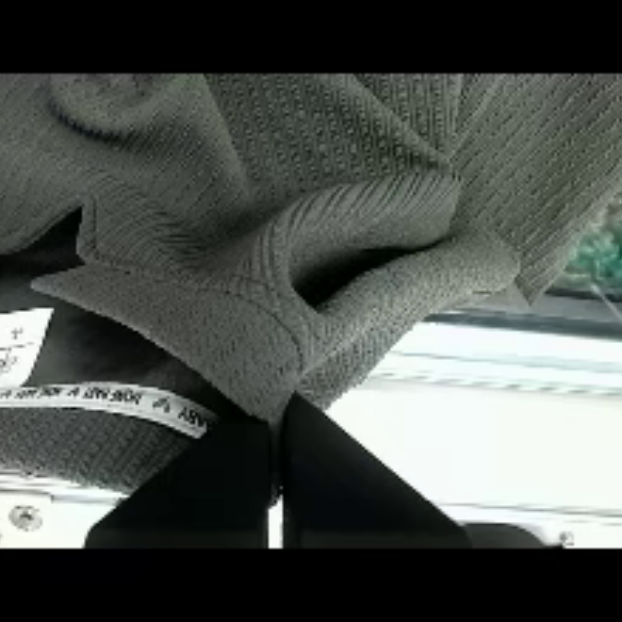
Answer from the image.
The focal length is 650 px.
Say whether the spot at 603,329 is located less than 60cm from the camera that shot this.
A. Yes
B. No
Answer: A
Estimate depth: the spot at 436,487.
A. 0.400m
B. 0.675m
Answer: A
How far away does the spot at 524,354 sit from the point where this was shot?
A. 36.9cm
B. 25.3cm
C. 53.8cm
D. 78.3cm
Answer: A
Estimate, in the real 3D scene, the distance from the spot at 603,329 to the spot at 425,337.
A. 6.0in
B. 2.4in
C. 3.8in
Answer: C
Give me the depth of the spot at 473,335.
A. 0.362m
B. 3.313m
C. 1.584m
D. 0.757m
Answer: A
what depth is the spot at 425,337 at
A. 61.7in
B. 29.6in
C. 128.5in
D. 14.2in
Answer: D
